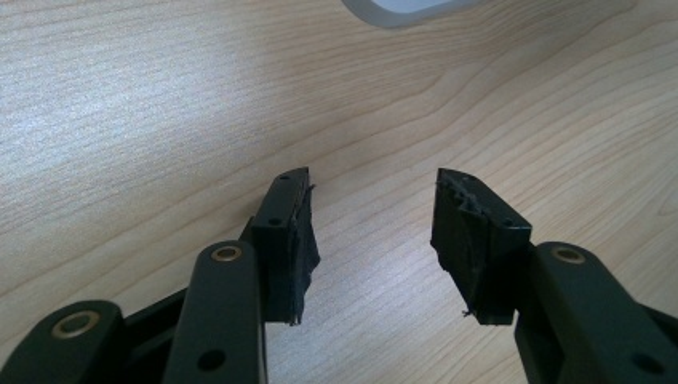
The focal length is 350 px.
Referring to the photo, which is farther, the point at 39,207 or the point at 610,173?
the point at 610,173

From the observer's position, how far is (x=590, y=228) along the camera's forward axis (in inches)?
7.62

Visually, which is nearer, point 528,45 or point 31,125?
point 31,125

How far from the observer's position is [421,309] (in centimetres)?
14.8

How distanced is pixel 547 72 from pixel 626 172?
8.7 centimetres

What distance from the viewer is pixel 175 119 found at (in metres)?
0.108

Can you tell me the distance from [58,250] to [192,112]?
5.4 centimetres

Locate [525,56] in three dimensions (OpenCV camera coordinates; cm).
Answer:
(9.1, -6.6, 16.9)

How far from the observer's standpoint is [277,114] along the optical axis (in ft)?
0.396

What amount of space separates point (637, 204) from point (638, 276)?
0.045 metres

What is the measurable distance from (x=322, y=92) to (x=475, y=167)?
7.9 centimetres

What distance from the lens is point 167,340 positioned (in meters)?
0.064

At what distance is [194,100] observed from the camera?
0.110m

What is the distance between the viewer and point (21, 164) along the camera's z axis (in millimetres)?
93

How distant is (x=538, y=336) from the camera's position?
7.0cm

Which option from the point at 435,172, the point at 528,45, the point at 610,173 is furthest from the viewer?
the point at 610,173

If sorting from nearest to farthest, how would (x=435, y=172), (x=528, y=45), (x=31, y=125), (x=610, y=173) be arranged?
(x=31, y=125) → (x=435, y=172) → (x=528, y=45) → (x=610, y=173)

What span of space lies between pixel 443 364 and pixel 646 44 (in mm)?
225

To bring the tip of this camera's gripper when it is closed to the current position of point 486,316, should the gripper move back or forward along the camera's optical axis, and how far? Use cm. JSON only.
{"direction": "back", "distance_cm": 3.0}

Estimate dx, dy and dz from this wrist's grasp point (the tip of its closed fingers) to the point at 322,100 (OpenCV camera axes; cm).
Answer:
(-1.6, -3.6, 1.6)

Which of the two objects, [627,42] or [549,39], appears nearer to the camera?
[549,39]

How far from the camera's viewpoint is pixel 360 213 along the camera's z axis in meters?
0.135

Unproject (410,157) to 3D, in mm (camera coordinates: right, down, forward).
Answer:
(29, -14, 143)

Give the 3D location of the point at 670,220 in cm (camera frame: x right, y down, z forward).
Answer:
(21.8, 1.8, 22.7)

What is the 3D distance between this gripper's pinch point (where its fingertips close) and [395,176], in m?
0.033

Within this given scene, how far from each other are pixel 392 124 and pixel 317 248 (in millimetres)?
57

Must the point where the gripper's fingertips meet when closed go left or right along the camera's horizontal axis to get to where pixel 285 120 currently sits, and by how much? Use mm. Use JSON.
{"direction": "left", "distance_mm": 29}
